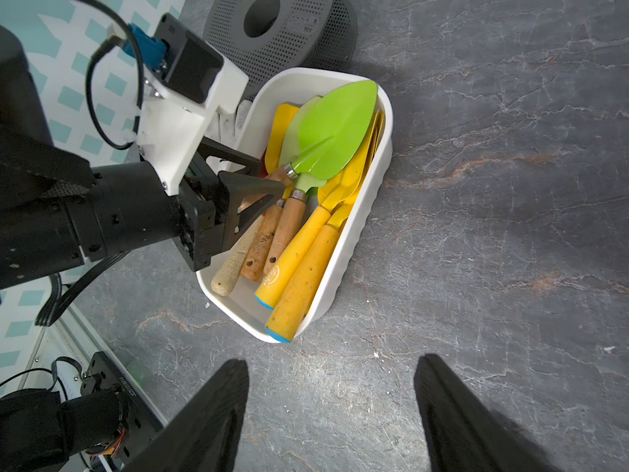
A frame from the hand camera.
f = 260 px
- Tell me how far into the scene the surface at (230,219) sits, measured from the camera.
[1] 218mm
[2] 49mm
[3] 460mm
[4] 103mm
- [1] 218mm
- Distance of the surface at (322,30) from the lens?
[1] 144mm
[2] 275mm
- [2] 275mm
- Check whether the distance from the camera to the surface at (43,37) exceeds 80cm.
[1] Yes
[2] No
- [2] No
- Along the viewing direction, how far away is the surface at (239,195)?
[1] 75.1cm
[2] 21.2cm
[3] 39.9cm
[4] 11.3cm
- [2] 21.2cm
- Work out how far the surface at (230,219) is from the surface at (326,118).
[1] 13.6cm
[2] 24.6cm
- [1] 13.6cm
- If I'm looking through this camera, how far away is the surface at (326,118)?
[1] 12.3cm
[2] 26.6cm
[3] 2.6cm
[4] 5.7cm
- [2] 26.6cm
